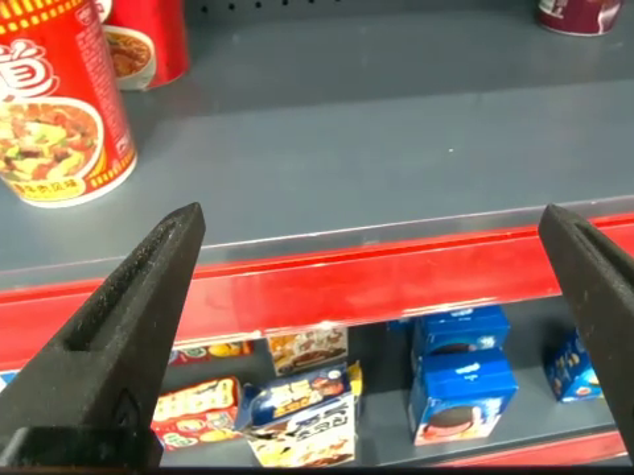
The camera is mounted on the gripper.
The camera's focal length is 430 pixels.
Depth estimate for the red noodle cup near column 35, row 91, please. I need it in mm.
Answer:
188mm
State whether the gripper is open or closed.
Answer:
The gripper is open, with its two fingers wide apart.
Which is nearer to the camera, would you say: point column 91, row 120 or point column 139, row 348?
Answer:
point column 139, row 348
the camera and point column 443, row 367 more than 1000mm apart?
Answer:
nope
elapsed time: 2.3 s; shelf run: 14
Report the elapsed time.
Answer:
2.3 s
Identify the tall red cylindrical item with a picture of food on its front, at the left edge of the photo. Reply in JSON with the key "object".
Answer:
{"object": "instant noodle cup"}
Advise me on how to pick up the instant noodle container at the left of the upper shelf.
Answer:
Grip it gently around the sides and keep it upright, so that its thin wall isn't crushed.
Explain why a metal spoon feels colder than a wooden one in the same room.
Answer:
Metal conducts heat away from your hand faster than wood does, so it feels colder at the same temperature.
